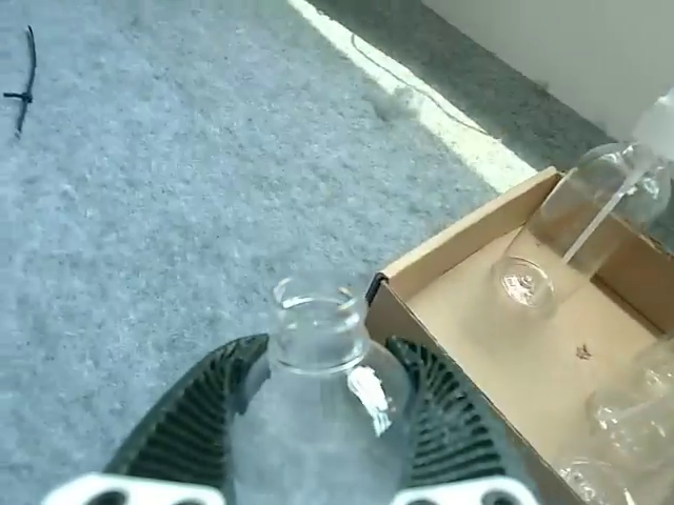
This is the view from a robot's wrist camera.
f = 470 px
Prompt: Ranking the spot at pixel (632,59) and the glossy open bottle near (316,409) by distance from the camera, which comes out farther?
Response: spot at pixel (632,59)

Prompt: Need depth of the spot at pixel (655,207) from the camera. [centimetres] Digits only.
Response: 19.7

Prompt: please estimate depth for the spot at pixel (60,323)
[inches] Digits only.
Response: 7.8

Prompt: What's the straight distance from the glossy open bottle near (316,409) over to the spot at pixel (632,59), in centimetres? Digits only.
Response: 39.8

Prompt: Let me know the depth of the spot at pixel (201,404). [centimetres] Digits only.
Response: 9.3

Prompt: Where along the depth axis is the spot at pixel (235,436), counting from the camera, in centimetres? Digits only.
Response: 9.9

